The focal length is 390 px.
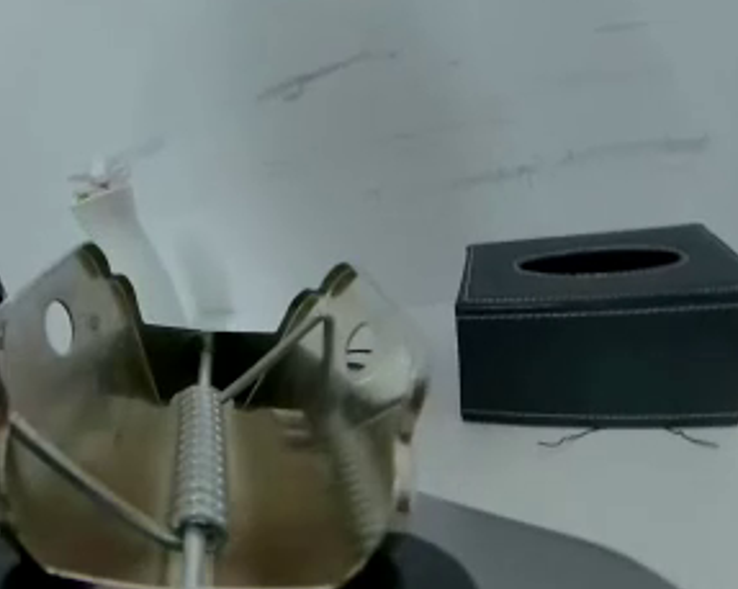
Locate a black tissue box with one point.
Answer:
[615, 322]

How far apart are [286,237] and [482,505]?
0.376m

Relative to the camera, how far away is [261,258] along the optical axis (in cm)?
52.0

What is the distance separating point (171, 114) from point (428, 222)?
0.370 m

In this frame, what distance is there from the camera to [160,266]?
413mm

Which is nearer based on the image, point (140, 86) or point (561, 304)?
point (561, 304)

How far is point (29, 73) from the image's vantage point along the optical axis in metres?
0.461

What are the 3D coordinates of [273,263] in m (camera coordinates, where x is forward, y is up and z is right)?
(0.518, 0.042, -0.126)

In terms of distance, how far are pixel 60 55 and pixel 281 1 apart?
16.70 inches

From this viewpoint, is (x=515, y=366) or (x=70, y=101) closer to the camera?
(x=515, y=366)

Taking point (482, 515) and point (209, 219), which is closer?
point (482, 515)

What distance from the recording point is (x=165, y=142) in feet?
1.564

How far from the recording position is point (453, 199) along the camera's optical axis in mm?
433

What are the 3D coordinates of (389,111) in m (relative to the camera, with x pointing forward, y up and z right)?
(0.408, 0.192, 0.031)

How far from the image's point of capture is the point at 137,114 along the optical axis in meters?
0.464

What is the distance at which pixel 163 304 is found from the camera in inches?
16.04

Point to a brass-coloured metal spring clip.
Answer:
[204, 435]

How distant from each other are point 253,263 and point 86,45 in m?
0.453

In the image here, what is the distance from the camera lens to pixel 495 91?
380 millimetres
